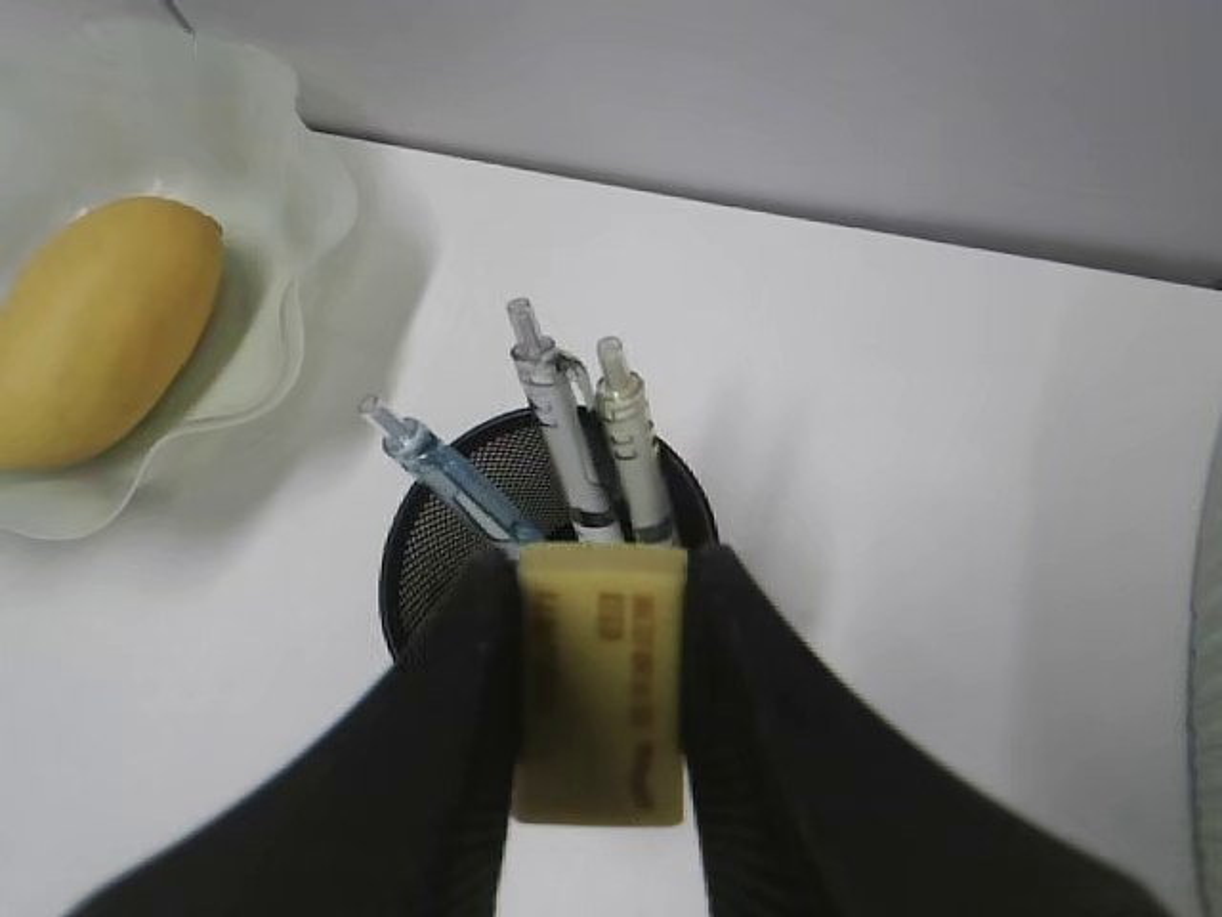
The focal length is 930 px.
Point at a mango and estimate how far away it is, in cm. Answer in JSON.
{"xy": [107, 310], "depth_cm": 33.3}
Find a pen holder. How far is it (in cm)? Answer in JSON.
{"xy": [430, 543], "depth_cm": 23.7}
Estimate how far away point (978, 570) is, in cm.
29.0
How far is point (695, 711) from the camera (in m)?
0.105
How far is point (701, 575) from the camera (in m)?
0.108
